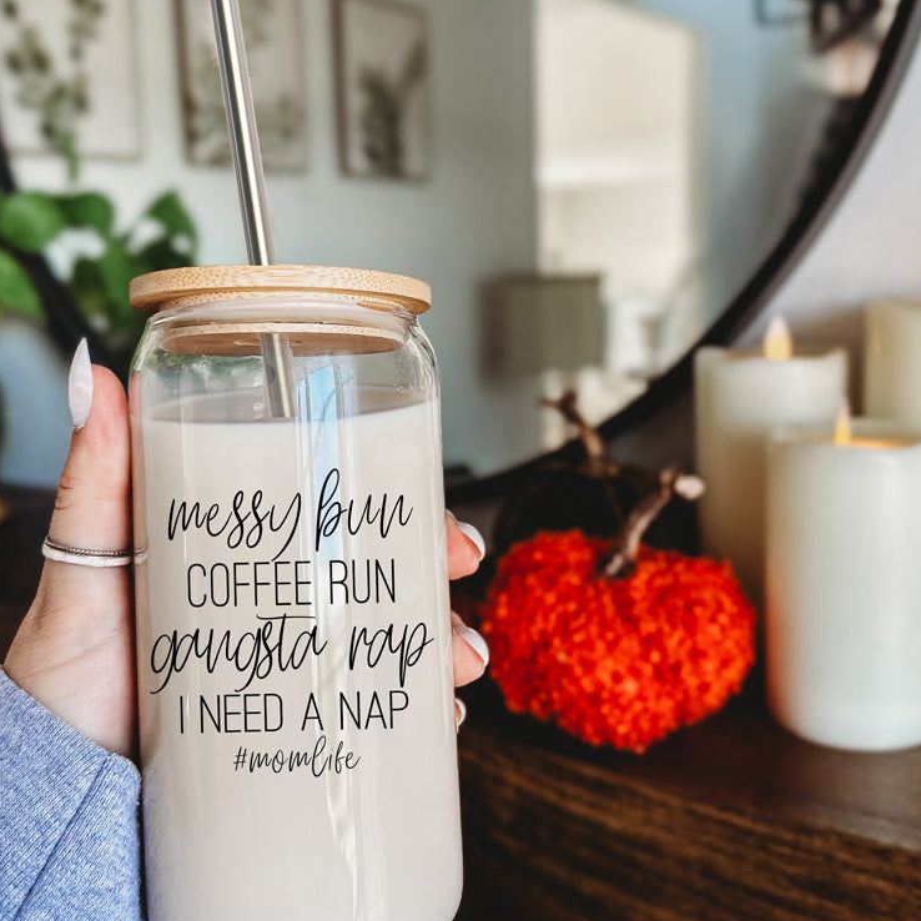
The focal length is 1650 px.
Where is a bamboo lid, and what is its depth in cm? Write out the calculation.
Pixel: (273, 285)
Endpoints: (130, 285), (429, 287)
Apparent size = √((429 − 130)² + (287 − 285)²) = 299 px
Actual size ≈ 7.3 cm
Distance from the camera = focal length × actual size / apparent size = 1650 × 7.3 / 299 = 40.3 cm
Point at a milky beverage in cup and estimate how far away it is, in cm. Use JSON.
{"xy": [291, 623], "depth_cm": 40.2}
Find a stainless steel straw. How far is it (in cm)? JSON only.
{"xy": [250, 176], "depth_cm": 43.6}
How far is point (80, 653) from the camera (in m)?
0.468
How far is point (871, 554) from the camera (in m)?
0.538
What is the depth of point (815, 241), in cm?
64.4
